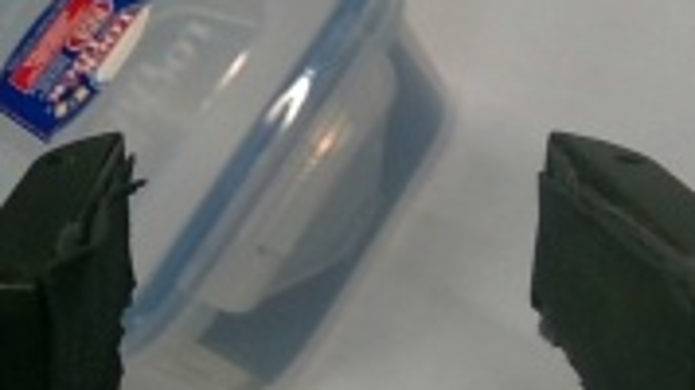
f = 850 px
For the spot at pixel (439, 72) versus the container seen at (162, 103), the deeper object is the spot at pixel (439, 72).
Of the pair the spot at pixel (673, 134) and the spot at pixel (638, 220), the one farther out is the spot at pixel (673, 134).
Measured from the camera, the spot at pixel (158, 107) sits behind the spot at pixel (29, 251) by 8.0 cm.
The vector from the spot at pixel (76, 271) to the container seen at (162, 103) has a length of 8.3 cm.
Measured from the camera, the spot at pixel (119, 228) is 8.8 cm away.
The spot at pixel (638, 220) and the spot at pixel (673, 134) sit about 8.8 cm from each other.
